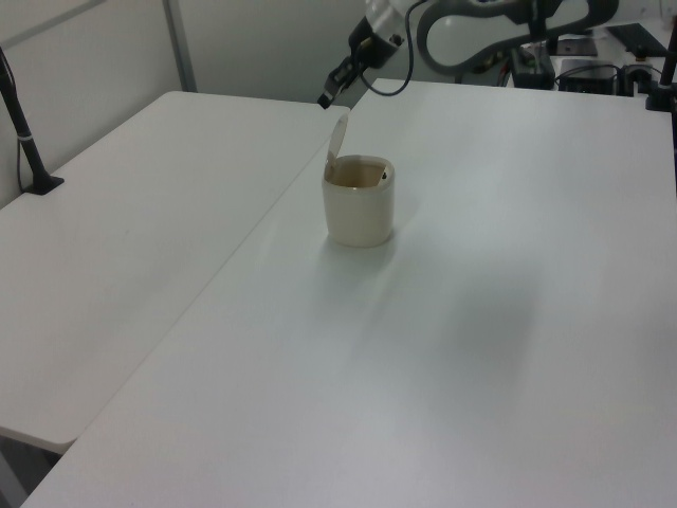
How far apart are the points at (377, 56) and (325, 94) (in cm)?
13.1
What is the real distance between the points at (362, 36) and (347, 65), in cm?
5.3
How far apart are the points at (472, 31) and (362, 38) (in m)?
0.21
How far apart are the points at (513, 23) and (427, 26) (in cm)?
11.3
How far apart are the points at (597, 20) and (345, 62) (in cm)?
38.7
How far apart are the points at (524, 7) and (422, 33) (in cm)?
13.7
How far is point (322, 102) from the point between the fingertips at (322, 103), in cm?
1.6
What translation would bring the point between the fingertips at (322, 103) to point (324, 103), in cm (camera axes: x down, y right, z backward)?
0.4, 0.4, 1.7
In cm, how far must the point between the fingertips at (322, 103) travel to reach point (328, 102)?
1.8
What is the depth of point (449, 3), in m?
0.87
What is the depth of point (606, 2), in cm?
81.1
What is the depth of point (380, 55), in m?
1.02
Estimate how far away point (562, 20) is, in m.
0.83
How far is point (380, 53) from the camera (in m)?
1.02
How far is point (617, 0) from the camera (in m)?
0.81
